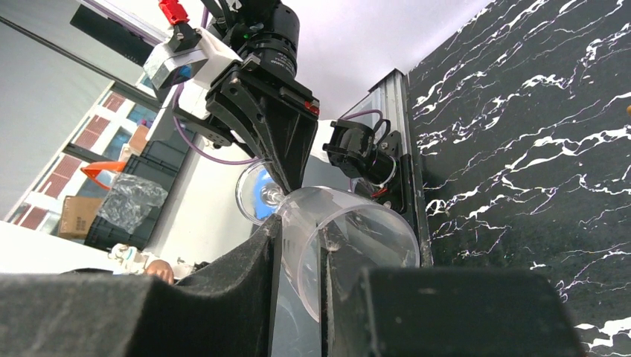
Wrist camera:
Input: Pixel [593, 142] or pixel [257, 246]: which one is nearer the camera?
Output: pixel [257, 246]
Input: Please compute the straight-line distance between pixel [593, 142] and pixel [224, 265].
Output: 17.2 in
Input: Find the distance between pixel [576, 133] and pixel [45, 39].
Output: 138.7 in
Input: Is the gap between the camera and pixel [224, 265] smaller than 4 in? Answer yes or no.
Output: yes
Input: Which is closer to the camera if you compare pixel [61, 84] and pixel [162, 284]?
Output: pixel [162, 284]
